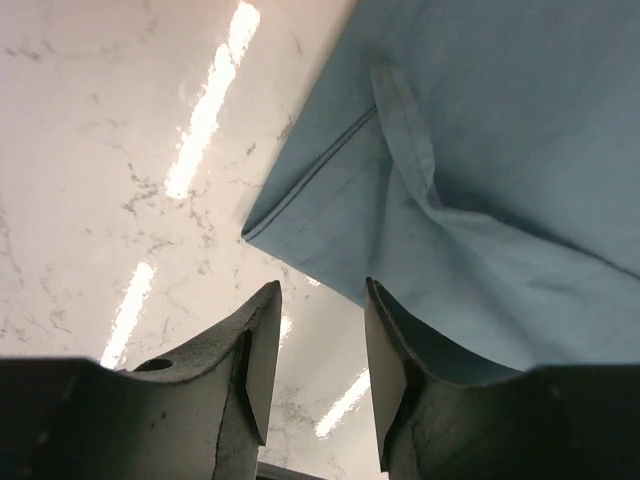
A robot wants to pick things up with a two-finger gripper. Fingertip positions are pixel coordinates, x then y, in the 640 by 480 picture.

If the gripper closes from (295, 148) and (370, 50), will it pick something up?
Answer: No

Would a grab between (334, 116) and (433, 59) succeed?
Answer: Yes

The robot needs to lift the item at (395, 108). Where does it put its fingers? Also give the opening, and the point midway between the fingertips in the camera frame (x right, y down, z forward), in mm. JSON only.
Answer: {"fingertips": [[360, 171], [449, 103]], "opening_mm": 53, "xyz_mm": [39, -51, 194]}

